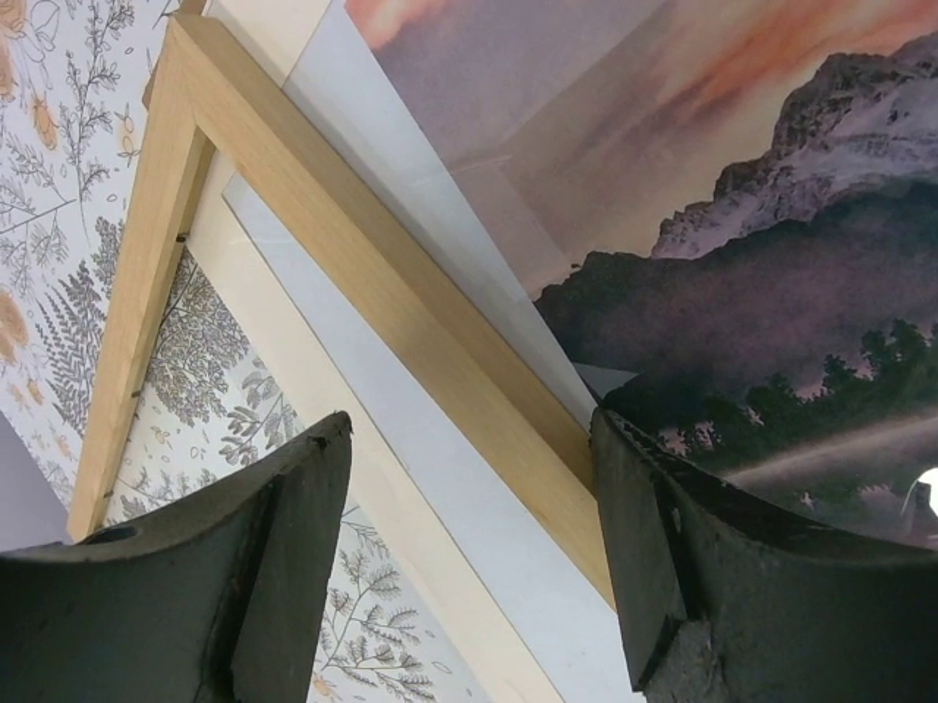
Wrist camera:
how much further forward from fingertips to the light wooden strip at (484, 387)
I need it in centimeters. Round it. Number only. 1
